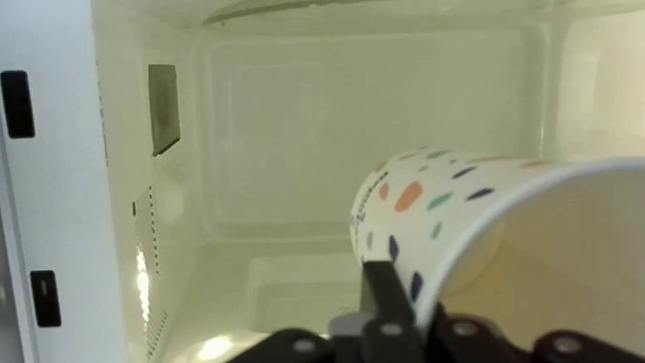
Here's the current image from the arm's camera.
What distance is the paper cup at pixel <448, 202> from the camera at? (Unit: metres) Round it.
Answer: Close to 0.16 metres.
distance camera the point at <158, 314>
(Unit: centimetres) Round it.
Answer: Looks like 35 centimetres.
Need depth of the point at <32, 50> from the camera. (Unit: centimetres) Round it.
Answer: About 24 centimetres from the camera.
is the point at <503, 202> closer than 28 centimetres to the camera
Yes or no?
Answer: Yes
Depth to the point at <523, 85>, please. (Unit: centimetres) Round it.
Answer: 57 centimetres or so.
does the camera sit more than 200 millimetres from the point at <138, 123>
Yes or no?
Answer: Yes
